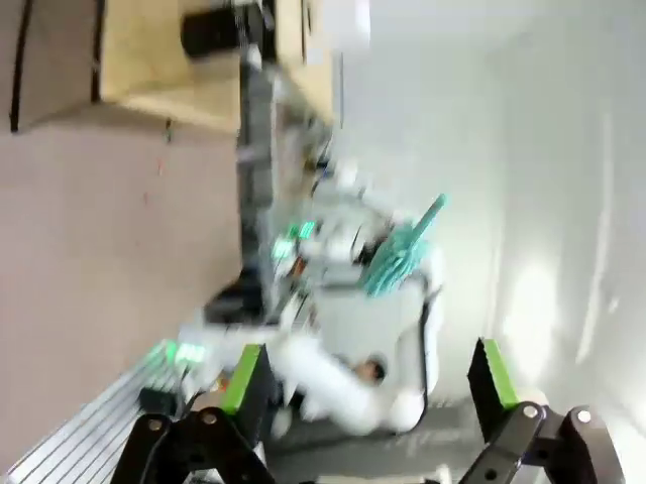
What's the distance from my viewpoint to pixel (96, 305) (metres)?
0.480 m
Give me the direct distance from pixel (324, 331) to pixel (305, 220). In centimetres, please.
159.9 cm
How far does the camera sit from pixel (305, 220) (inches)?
119.1 in
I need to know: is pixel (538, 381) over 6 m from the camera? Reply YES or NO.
NO
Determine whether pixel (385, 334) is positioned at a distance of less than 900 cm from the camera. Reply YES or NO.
YES
